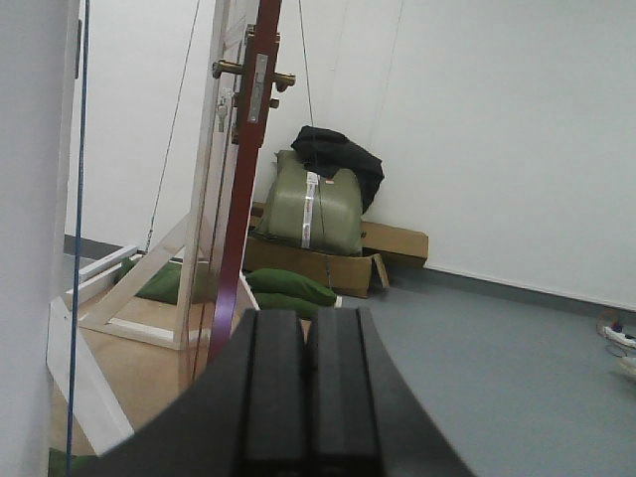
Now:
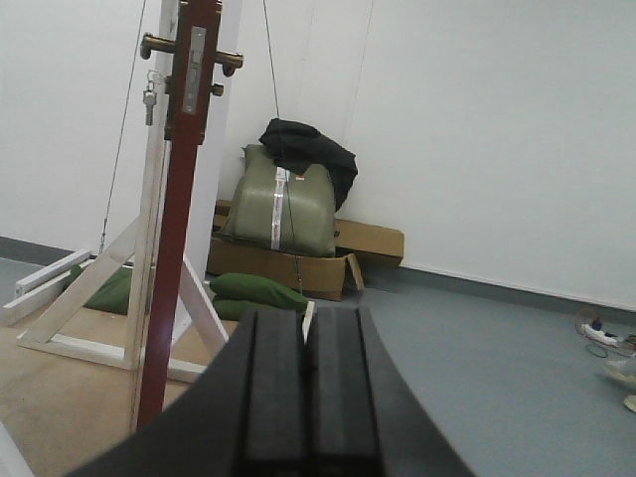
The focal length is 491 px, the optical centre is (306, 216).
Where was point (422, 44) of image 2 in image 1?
[449, 58]
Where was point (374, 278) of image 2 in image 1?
[398, 278]
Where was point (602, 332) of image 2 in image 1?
[623, 334]
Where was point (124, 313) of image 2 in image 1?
[171, 302]
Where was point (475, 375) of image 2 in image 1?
[495, 368]
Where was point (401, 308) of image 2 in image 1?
[426, 307]
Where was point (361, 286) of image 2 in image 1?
[386, 285]
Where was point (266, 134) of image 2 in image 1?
[298, 141]
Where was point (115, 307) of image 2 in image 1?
[163, 296]
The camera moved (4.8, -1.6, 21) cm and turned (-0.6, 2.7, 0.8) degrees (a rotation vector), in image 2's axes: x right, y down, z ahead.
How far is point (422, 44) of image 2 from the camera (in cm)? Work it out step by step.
In image 1: (449, 58)
Lens distortion: small
Without the rotation = (449, 58) rotated by (0.6, -2.7, -0.8) degrees = (422, 52)
Parallax in y = 52 - 44 = 8 px, too small to triangulate
Depth: about 295.2 cm
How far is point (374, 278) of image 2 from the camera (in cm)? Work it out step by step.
In image 1: (398, 278)
Lens distortion: small
Without the rotation = (398, 278) rotated by (0.6, -2.7, -0.8) degrees = (375, 271)
Parallax in y = 271 - 278 = -7 px, too small to triangulate
Depth: about 323.3 cm
